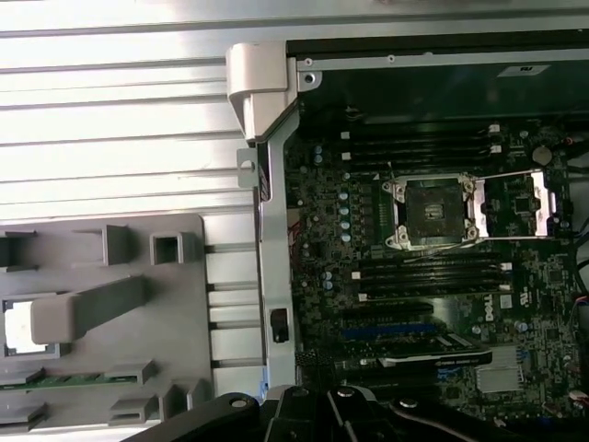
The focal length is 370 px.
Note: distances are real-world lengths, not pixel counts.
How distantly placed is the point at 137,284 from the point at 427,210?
0.297m

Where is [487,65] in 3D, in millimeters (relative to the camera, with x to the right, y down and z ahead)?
(122, -100, 227)

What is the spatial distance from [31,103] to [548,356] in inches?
23.47

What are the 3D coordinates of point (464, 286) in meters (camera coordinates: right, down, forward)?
(0.170, 0.062, 0.361)

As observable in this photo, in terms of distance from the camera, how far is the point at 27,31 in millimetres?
388

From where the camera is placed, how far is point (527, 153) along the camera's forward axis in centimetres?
37.0

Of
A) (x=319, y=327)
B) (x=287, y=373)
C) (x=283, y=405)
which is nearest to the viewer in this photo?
(x=283, y=405)

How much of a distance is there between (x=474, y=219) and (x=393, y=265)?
92mm

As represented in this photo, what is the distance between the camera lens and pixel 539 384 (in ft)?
1.195

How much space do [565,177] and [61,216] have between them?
1.723 feet

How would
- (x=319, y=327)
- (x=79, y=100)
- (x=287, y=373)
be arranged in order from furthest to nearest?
(x=79, y=100)
(x=319, y=327)
(x=287, y=373)

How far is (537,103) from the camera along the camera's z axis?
33.3 cm

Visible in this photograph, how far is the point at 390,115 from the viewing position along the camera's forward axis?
0.349 metres

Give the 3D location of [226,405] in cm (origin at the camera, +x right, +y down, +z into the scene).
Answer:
(-1.8, 5.0, 10.1)

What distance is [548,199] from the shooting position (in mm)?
312

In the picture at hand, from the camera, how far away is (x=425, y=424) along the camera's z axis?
0.098m

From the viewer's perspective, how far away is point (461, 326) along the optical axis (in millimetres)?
364

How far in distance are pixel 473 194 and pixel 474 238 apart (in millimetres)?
43

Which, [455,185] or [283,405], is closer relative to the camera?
[283,405]

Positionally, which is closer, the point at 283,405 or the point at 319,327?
the point at 283,405

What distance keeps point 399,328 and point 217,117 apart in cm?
28.5

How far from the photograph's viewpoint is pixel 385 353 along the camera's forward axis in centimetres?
30.2

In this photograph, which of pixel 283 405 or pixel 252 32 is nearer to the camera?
pixel 283 405
